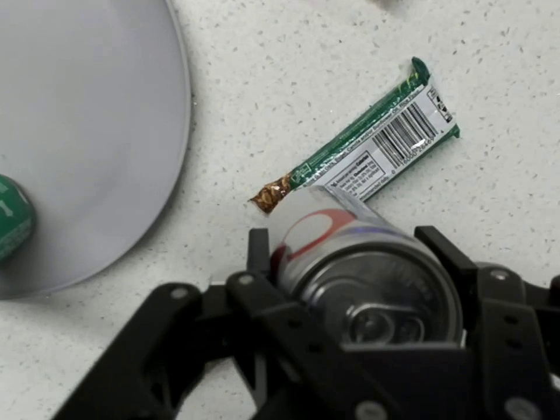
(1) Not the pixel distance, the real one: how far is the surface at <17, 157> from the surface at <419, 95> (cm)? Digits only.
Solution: 24.7
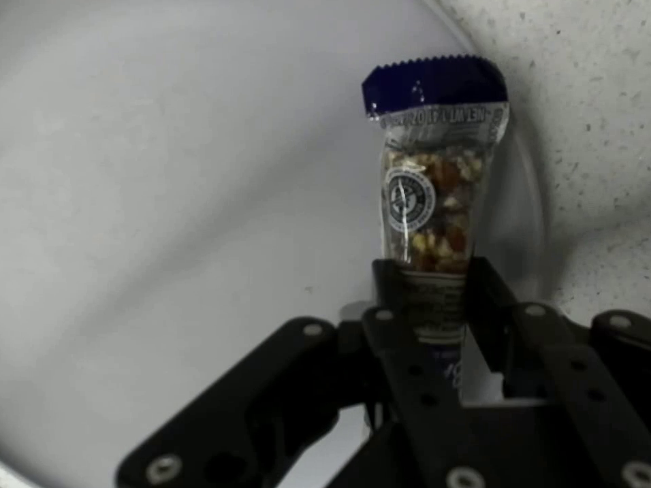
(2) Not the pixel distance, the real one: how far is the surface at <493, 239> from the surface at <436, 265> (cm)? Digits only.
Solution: 4.8
